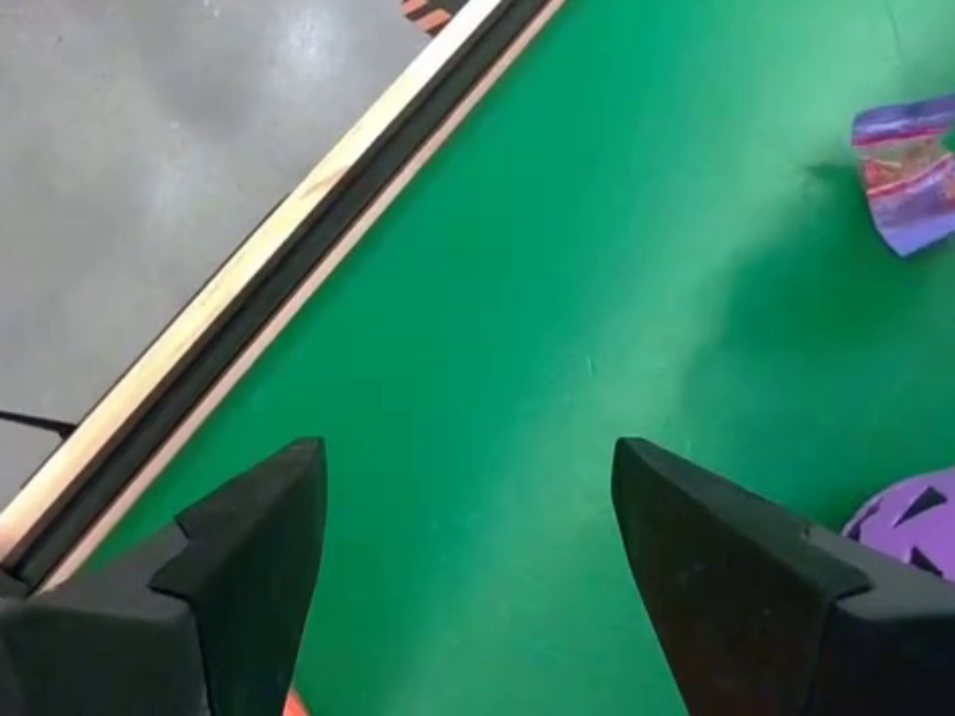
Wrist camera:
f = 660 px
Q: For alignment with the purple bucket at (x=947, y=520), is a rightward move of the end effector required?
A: Yes
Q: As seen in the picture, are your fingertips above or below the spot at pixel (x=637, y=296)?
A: In the picture, the fingertips are below the spot at pixel (x=637, y=296).
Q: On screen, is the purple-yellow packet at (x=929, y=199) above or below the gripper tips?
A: The purple-yellow packet at (x=929, y=199) appears above the gripper tips in the 2D image.
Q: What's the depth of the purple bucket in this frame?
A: 0.269 metres, roughly.
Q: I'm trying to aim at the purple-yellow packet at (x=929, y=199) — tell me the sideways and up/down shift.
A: Shift 0.311 metres to the right and 0.010 metres up.
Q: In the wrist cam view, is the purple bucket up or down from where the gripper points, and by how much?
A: Nudge it 0.100 metres down.
